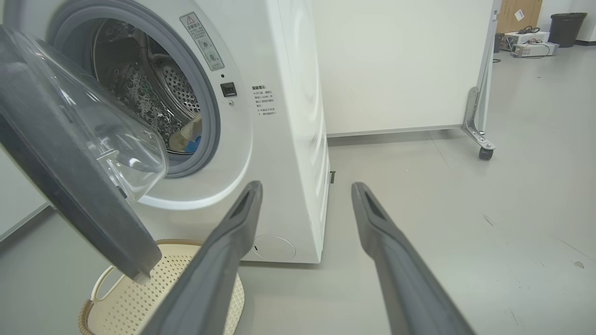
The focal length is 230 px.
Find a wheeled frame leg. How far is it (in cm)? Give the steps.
Location: (468, 127)
Edge pixels: (467, 98), (484, 159)
Span in pixels = √((484 − 467)² + (159 − 98)²) = 63 px
Real span ≈ 24.9 cm
Depth = focal length × real span ÷ span in pixels = 230 × 24.9 ÷ 63 = 90.9 cm
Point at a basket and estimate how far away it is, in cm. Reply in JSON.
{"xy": [117, 313], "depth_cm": 48.1}
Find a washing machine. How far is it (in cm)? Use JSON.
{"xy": [206, 64], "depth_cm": 34.6}
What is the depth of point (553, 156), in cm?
81.0
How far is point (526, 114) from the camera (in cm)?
111.1
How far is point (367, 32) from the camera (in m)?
0.787
